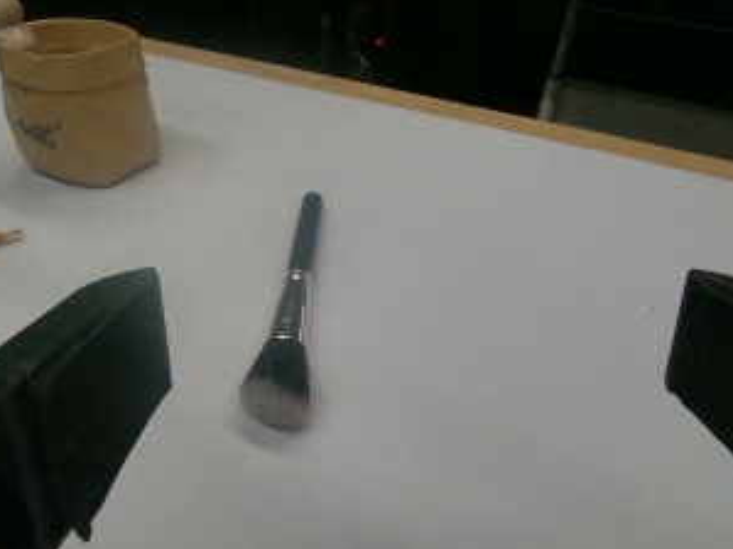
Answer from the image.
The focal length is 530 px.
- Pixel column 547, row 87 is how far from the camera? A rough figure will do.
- 157 centimeters
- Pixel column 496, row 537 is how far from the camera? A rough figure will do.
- 16 centimeters
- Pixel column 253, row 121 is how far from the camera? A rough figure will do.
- 40 centimeters
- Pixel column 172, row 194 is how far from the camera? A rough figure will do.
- 31 centimeters
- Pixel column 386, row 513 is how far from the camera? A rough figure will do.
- 16 centimeters
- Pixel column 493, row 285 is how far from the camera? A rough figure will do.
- 25 centimeters
